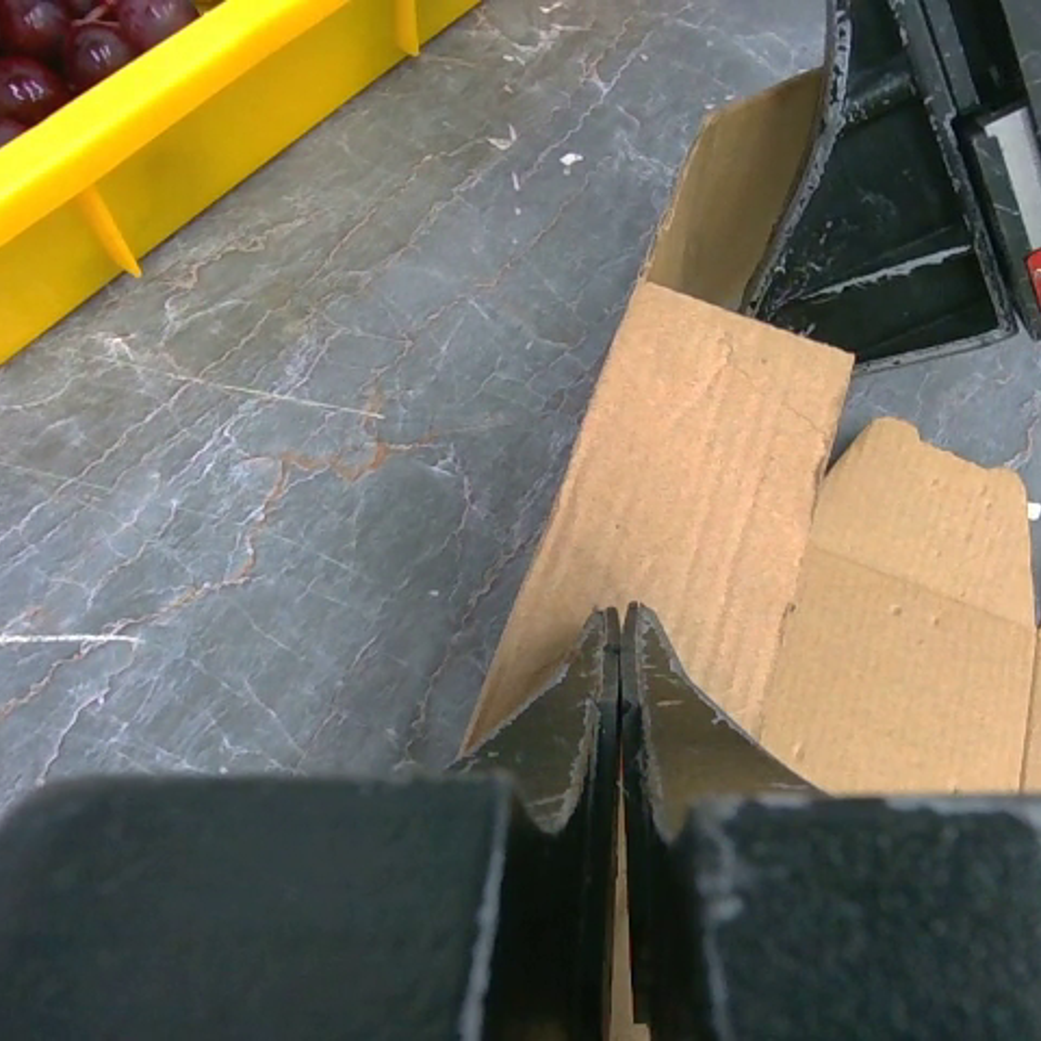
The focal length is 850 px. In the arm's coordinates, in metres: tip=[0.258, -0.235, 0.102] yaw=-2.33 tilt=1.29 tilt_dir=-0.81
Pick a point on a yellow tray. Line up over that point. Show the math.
Yellow tray: pixel (29, 233)
Going straight down, the gripper lands at: (570, 728)
Offset right in the image ~ -0.143 m
Offset up in the image ~ 0.108 m
Image right, in the arm's axes = (cos(yaw), sin(yaw)) = (cos(-2.33), sin(-2.33)) = (-0.688, -0.725)
Image up, in the arm's axes = (-sin(yaw), cos(yaw)) = (0.725, -0.688)
Move = offset right * image right + offset up * image up = -0.143 * (-0.688, -0.725) + 0.108 * (0.725, -0.688) = (0.177, 0.029) m
Target = tip + move = (0.258, -0.235) + (0.177, 0.029) = (0.435, -0.206) m
Length of the move = sqrt(0.177**2 + 0.029**2) = 0.179 m
Lined up before the move (within 0.02 m)? 0.179 >= 0.02, so no
